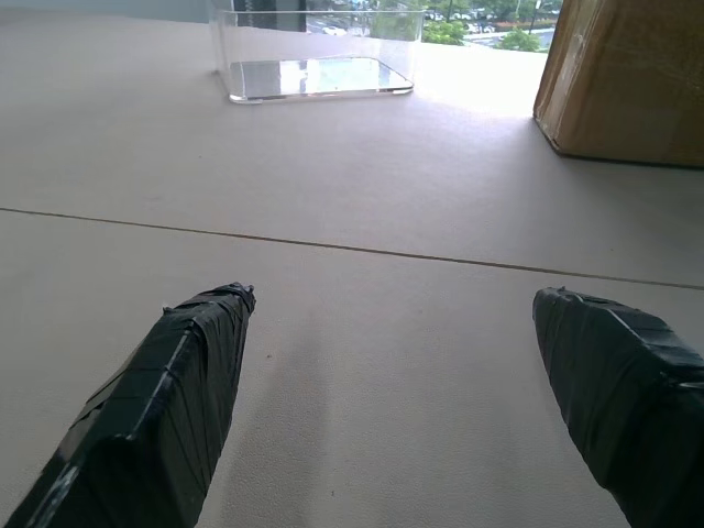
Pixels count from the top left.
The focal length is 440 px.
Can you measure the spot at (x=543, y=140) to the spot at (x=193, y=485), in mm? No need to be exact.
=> From the spot at (x=543, y=140) to the spot at (x=193, y=485) it is 317 mm.
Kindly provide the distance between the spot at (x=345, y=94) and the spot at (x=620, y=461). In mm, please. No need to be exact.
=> The distance separating the spot at (x=345, y=94) and the spot at (x=620, y=461) is roughly 321 mm.
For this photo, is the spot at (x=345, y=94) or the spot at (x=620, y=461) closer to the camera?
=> From the camera's viewpoint, the closer of the spot at (x=345, y=94) and the spot at (x=620, y=461) is the spot at (x=620, y=461).
